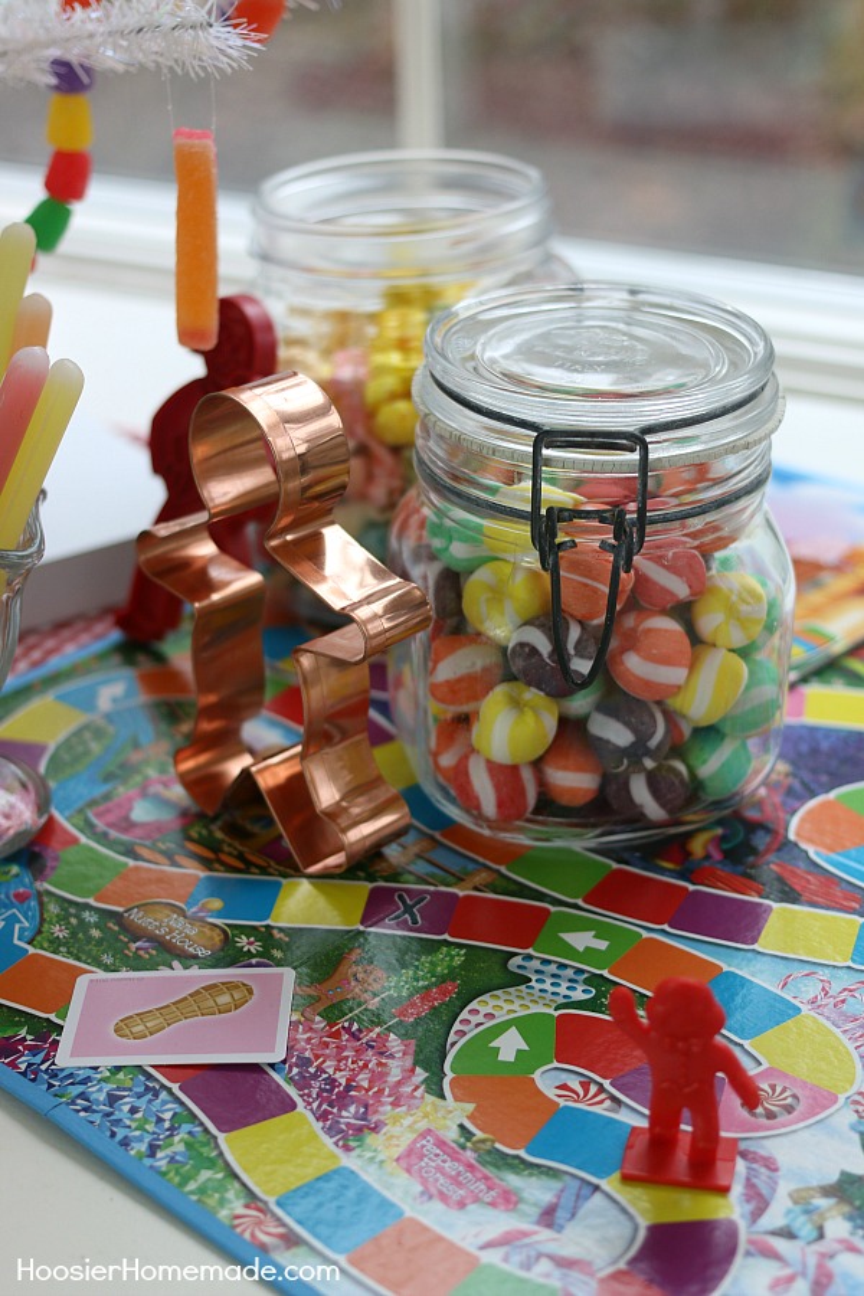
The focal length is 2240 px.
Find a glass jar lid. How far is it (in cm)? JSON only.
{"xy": [602, 366], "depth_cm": 47.4}
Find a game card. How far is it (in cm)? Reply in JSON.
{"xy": [177, 1018], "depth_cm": 44.0}
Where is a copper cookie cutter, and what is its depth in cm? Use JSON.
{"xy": [229, 624], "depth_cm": 50.7}
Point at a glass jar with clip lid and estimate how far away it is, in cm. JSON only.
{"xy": [592, 565], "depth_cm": 45.6}
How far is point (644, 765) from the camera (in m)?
0.47
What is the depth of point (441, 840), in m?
0.49
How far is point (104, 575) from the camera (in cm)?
59.4
